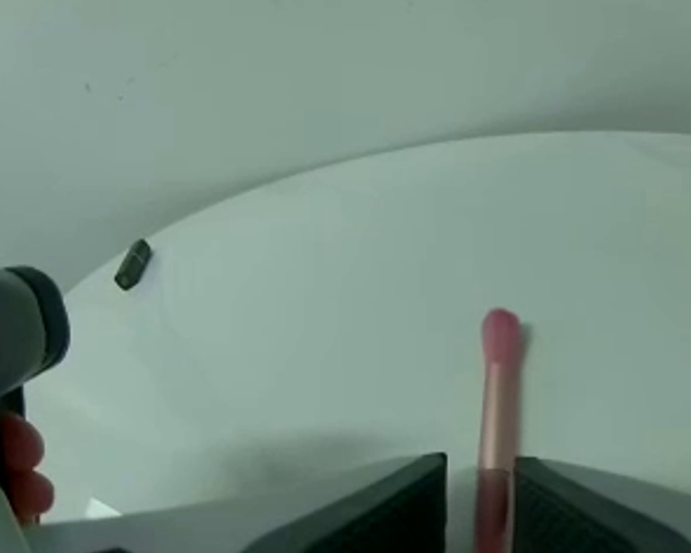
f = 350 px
the point at (671,277) vs the point at (291,57) nearer camera: the point at (671,277)
camera depth of the point at (165,362): 0.260 metres
camera range to the point at (310,280): 0.248 metres
the point at (457,347) z distance from camera: 0.155 metres
the point at (462,432) z distance from camera: 0.126 metres
camera depth of the point at (689,326): 0.100 metres
